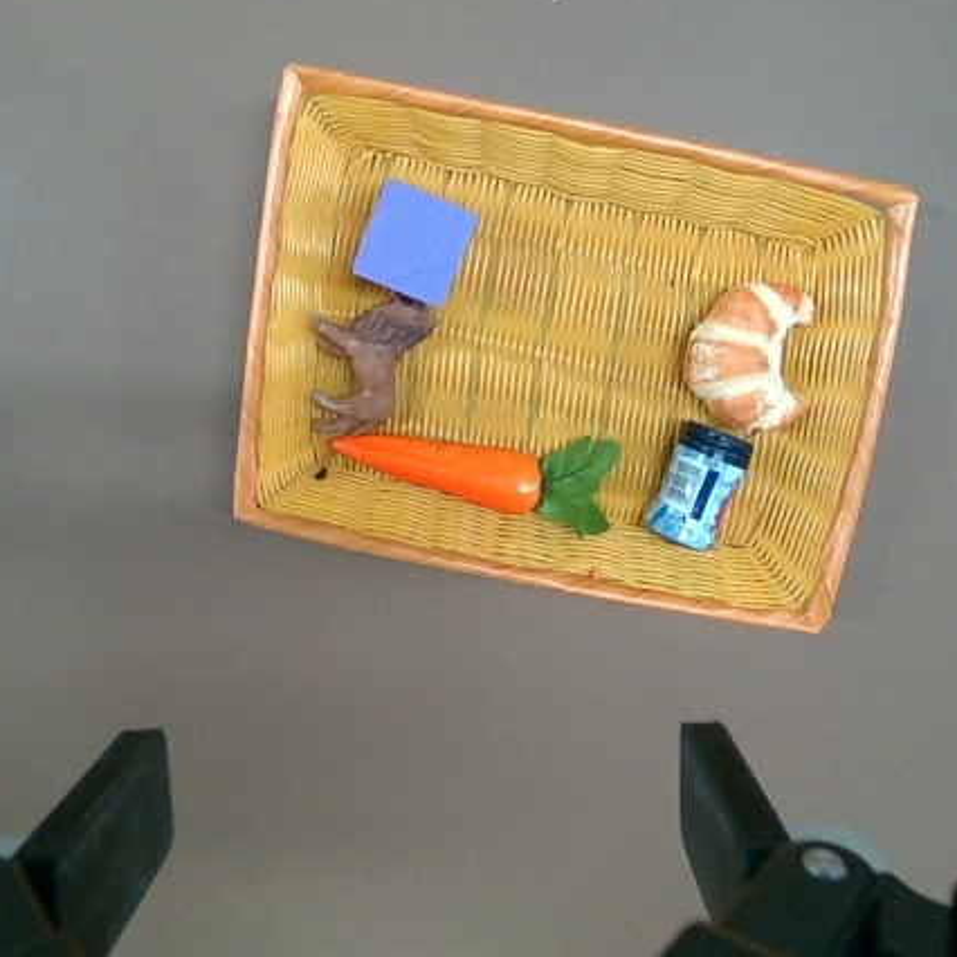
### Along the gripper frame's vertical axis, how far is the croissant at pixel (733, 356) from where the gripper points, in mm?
Up: 56 mm.

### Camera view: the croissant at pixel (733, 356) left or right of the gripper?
Right.

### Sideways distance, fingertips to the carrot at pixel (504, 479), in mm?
Right: 27 mm.

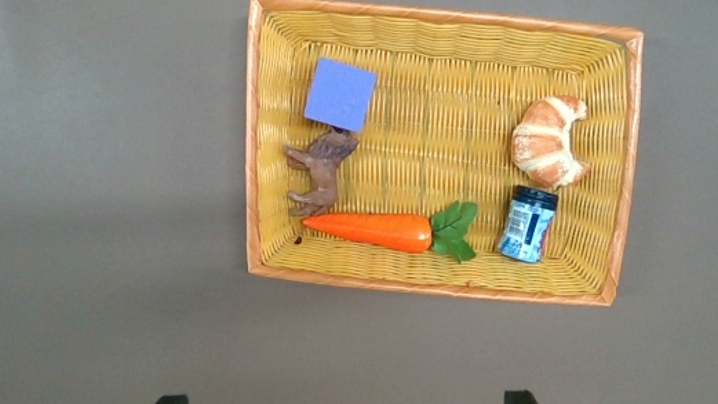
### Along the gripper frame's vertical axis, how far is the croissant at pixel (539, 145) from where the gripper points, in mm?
Up: 77 mm.

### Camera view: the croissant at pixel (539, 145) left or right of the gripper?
Right.

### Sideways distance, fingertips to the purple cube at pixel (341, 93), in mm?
Left: 29 mm.

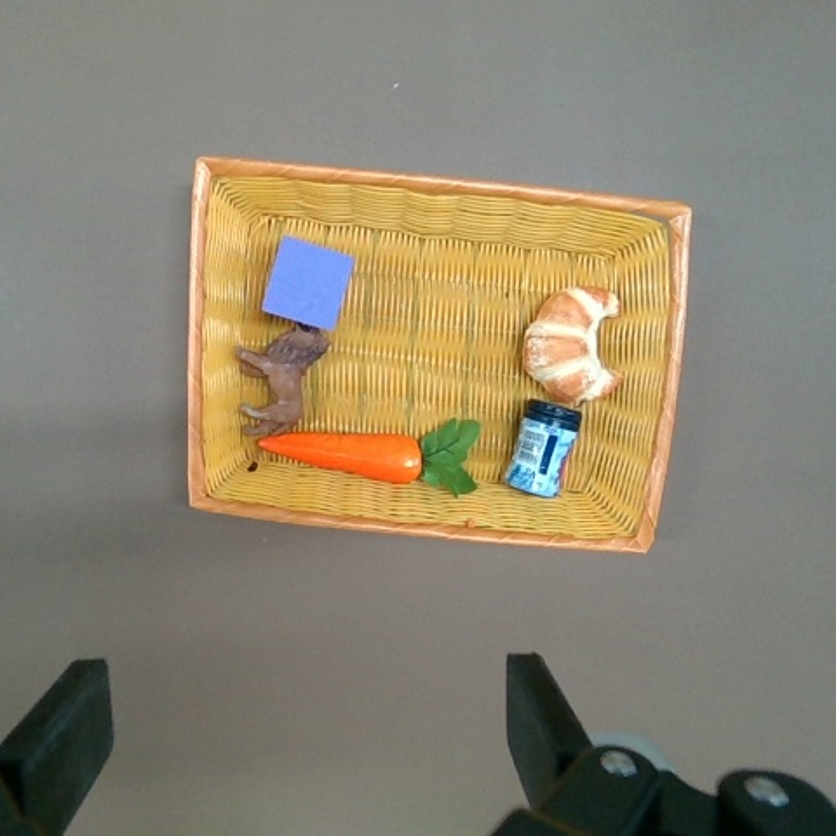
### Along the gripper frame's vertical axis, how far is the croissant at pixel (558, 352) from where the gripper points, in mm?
Up: 70 mm.

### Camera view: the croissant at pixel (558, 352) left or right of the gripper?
Right.

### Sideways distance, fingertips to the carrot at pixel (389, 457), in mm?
Right: 43 mm.

